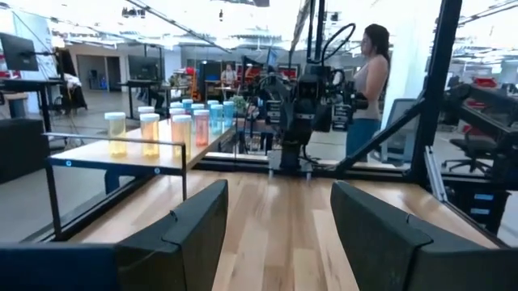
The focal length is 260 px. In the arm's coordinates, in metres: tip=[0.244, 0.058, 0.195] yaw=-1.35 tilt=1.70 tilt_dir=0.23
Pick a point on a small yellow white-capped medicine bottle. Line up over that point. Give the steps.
Small yellow white-capped medicine bottle: at (116, 117)
Going straight down, the gripper lands: below the picture
Error right in the picture ≈ -0.217 m
Error up in the picture ≈ 0.267 m
Picture right, in the arm's axes = (cos(yaw), sin(yaw)) = (cos(-1.35), sin(-1.35)) = (0.219, -0.976)
Picture up, in the arm's axes = (-sin(yaw), cos(yaw)) = (0.976, 0.219)
Move = error right × picture right + error up × picture up = -0.217 × (0.219, -0.976) + 0.267 × (0.976, 0.219) = (0.213, 0.270) m
Goal = tip + move = (0.244, 0.058) + (0.213, 0.270) = (0.457, 0.328) m
Length of the move = √(0.213² + 0.270²) = 0.344 m
Lined up already (within 0.02 m)? 0.344 ≥ 0.02, so no
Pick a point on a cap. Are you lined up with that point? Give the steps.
Cap: at (179, 120)
Going straight down, the gripper lands: below the picture
Error right in the picture ≈ -0.132 m
Error up in the picture ≈ 0.282 m
Picture right, in the arm's axes = (cos(yaw), sin(yaw)) = (cos(-1.35), sin(-1.35)) = (0.219, -0.976)
Picture up, in the arm's axes = (-sin(yaw), cos(yaw)) = (0.976, 0.219)
Move = error right × picture right + error up × picture up = -0.132 × (0.219, -0.976) + 0.282 × (0.976, 0.219) = (0.246, 0.191) m
Goal = tip + move = (0.244, 0.058) + (0.246, 0.191) = (0.490, 0.249) m
Length of the move = √(0.246² + 0.191²) = 0.311 m
Lined up (within 0.02 m)? 0.311 ≥ 0.02, so no
